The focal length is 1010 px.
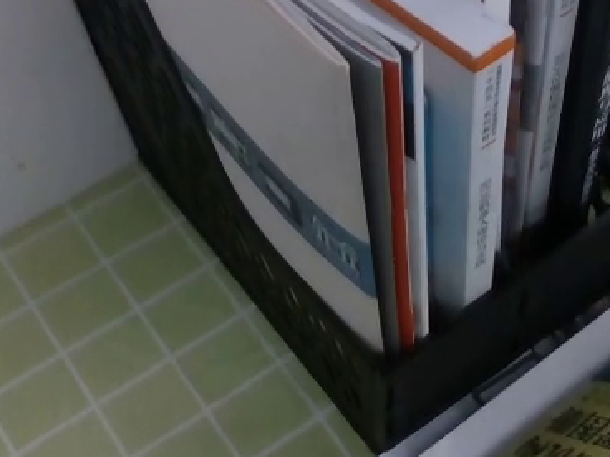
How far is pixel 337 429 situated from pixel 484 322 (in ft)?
0.430

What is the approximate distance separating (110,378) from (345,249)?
9.25 inches

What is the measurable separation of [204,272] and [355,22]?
32.9 cm

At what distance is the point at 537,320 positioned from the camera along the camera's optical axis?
50.7 centimetres

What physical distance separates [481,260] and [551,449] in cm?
11.7

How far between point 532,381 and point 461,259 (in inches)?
4.73

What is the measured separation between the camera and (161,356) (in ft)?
1.951

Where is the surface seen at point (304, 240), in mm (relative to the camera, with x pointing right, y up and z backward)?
(0, -6, -456)

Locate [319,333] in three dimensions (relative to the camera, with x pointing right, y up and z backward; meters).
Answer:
(0.007, -0.054, -0.515)

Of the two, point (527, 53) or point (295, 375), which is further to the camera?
point (295, 375)

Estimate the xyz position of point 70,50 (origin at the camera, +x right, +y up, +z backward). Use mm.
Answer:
(-131, 100, -585)

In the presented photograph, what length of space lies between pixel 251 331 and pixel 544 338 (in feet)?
0.565

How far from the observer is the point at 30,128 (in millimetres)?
608

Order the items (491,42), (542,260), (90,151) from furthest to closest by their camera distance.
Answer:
(90,151), (542,260), (491,42)

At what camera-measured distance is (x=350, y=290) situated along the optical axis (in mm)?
439

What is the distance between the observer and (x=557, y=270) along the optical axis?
0.475 meters

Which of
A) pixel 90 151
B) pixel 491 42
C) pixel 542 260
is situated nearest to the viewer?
pixel 491 42

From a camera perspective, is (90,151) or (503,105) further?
(90,151)

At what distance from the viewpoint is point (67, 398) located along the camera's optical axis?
58.6 cm

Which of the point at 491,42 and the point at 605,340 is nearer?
the point at 491,42

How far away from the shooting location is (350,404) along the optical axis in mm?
532

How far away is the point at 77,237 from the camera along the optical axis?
651 mm

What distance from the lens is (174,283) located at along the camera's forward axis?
623mm
